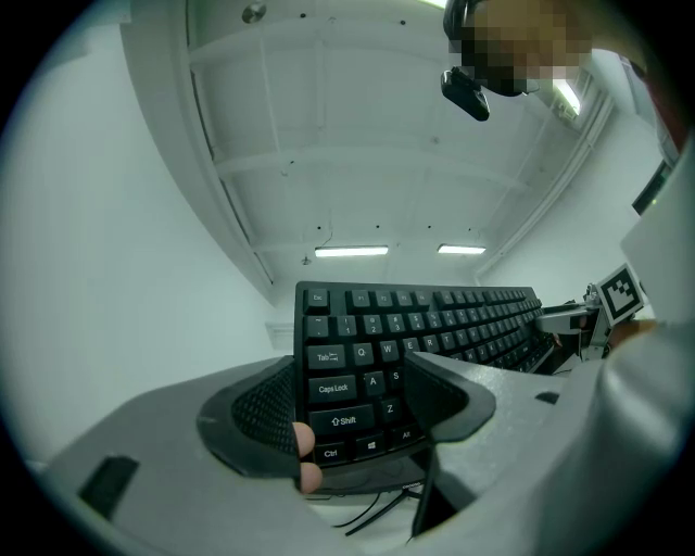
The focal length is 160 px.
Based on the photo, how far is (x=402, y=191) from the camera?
2395 millimetres

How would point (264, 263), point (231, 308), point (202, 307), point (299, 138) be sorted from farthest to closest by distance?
1. point (264, 263)
2. point (231, 308)
3. point (299, 138)
4. point (202, 307)

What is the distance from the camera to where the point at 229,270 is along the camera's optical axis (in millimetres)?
1905

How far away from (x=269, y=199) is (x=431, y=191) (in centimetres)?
262.2

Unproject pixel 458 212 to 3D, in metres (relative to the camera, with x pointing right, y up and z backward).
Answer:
(2.150, 1.253, -2.737)

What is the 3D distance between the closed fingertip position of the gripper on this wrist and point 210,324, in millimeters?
2028

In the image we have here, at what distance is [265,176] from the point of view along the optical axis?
1976 millimetres

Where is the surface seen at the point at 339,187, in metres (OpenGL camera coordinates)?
(-0.140, 1.335, -2.278)

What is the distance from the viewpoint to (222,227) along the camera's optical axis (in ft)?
6.46

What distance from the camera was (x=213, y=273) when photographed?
1560 millimetres

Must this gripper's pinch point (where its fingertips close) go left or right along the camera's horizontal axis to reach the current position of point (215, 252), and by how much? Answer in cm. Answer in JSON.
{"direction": "left", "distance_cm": 157.8}

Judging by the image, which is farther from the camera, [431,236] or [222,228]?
[431,236]

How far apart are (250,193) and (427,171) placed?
2714 mm

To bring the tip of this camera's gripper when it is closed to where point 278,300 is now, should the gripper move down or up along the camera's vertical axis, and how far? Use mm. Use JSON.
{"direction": "down", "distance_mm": 499}

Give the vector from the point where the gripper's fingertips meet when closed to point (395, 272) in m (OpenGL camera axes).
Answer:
(1.164, 0.159, -3.876)

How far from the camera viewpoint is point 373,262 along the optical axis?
368.3cm

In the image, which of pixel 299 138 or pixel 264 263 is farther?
pixel 264 263

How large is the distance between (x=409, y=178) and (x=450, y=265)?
2769mm

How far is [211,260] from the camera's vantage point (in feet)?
5.02

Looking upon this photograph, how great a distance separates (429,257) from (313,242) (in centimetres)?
268.2

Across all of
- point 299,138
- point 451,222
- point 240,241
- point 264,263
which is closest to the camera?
point 299,138

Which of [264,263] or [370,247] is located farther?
[264,263]

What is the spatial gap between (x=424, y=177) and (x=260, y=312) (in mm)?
3573

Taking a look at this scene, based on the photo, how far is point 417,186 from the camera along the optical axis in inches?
90.85

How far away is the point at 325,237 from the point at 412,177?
5.960ft

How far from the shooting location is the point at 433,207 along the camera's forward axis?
8.754 feet

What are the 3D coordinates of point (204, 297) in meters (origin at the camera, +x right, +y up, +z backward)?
(-1.500, -0.217, -1.380)
